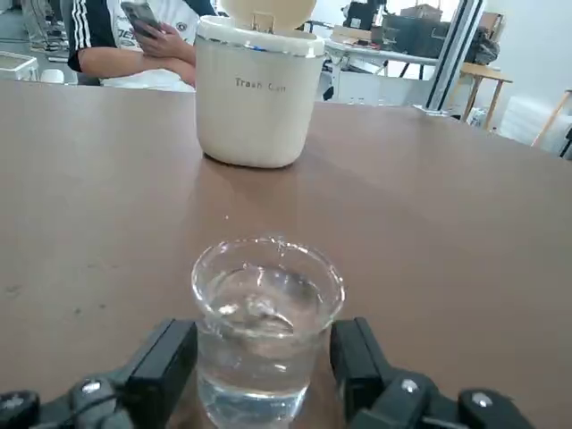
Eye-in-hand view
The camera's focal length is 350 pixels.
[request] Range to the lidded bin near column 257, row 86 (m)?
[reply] ~0.328 meters
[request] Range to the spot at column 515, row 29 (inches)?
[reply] ~123.6 inches
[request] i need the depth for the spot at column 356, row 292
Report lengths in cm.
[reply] ~24.0 centimeters
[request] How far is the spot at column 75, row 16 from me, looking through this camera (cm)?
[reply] ~103.8 centimeters
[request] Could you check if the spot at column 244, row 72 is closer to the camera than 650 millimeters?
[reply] Yes
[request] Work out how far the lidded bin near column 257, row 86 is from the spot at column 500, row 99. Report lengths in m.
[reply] ~3.673 meters
